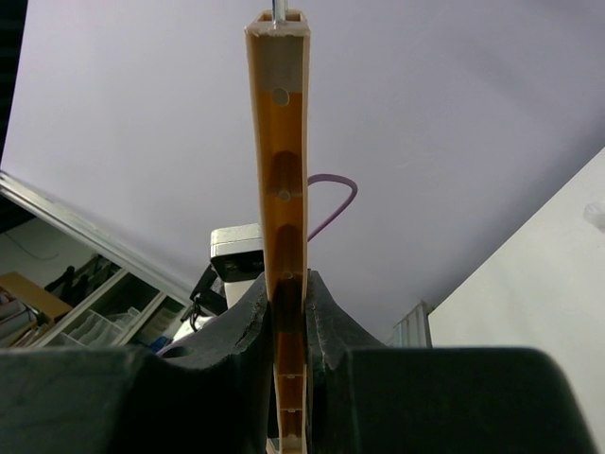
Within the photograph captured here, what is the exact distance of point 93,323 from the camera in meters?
2.29

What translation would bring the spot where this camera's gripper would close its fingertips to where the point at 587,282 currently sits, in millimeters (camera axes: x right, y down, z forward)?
(327, 40, 270)

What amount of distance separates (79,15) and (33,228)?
293.2 cm

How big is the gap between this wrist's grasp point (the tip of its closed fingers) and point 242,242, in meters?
0.12

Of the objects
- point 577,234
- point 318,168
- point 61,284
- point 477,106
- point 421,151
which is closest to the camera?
point 577,234

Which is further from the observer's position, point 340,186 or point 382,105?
point 340,186

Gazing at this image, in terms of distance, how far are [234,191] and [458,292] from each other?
1.492 feet

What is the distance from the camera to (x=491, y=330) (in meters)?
0.52

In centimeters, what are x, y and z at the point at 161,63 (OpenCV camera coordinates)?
(-25.1, -29.1, 65.2)

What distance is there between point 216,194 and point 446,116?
0.45m

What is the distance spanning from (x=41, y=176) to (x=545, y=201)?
102.7 cm

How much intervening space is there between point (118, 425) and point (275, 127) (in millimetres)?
69

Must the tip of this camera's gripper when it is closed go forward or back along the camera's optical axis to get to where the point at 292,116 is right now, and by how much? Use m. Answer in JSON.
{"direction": "back", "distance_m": 0.064}

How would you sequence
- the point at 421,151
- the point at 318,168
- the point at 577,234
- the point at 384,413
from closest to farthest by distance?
the point at 384,413, the point at 577,234, the point at 421,151, the point at 318,168

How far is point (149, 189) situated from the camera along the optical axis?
2.572 feet

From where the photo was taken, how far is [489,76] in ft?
1.79

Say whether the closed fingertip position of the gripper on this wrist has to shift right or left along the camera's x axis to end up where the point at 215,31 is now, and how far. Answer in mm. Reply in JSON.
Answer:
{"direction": "left", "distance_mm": 140}

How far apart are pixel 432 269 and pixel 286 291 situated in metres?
0.65

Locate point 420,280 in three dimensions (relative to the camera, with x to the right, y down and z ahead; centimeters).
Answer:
(22.7, 9.9, 73.2)

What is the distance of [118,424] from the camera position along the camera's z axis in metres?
0.03

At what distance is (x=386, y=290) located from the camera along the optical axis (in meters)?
0.76

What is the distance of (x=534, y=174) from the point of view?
592 mm

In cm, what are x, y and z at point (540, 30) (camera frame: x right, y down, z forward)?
(32.4, -27.3, 50.7)

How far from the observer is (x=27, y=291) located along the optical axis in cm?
221.5

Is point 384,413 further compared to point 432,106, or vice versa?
point 432,106

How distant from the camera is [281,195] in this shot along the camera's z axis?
0.09m

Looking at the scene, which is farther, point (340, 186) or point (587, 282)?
point (340, 186)
